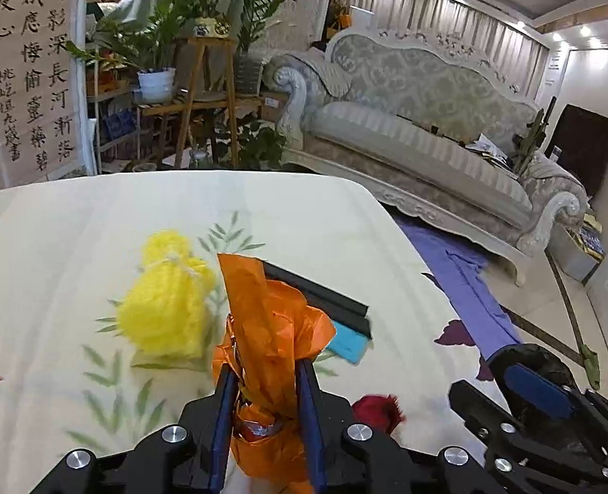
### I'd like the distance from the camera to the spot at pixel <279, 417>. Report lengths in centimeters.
9.9

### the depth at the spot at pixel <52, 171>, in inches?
32.1

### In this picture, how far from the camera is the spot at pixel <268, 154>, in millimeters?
1520

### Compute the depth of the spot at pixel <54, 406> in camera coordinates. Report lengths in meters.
0.120

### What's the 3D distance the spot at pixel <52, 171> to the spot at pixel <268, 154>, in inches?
38.6

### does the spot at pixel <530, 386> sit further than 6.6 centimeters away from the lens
Yep

